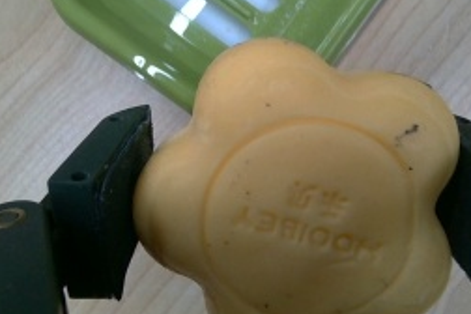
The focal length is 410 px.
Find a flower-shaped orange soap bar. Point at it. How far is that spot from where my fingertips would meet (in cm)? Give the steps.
Where the fingertips would meet: pixel (275, 156), depth ≈ 11.4 cm
Flower-shaped orange soap bar: pixel (288, 189), depth ≈ 6.0 cm
Forward = object depth - fingertip depth = 6.0 - 11.4 = -5.4 cm
Right of the fingertips ≈ -0.3 cm
Down from the fingertips ≈ 0.2 cm
Straight-line distance = √(forward² + right² + down²) = √((-5.4)² + (-0.3)² + 0.2²) = 5.4 cm
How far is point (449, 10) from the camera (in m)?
0.16
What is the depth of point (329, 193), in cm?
6.1
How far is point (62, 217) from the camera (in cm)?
6.4
